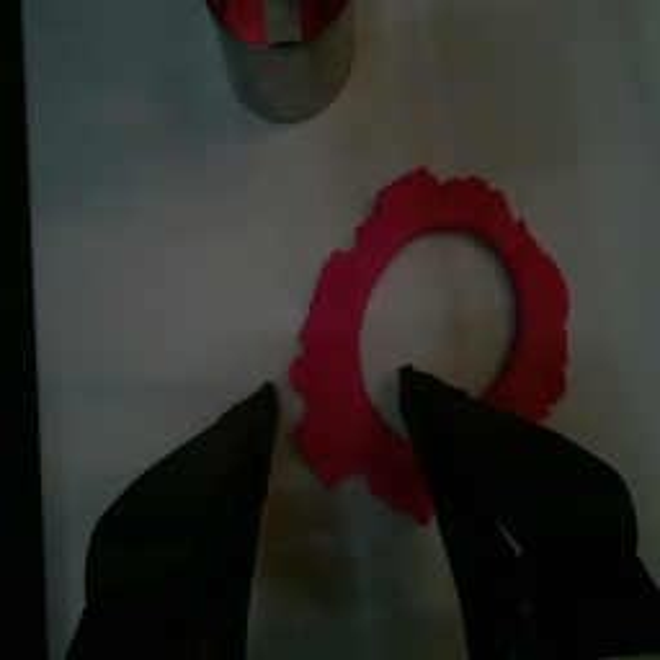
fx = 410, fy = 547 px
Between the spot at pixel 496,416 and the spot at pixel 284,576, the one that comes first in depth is the spot at pixel 496,416.
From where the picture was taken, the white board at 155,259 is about 6 inches away.
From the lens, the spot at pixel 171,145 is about 6 inches away.
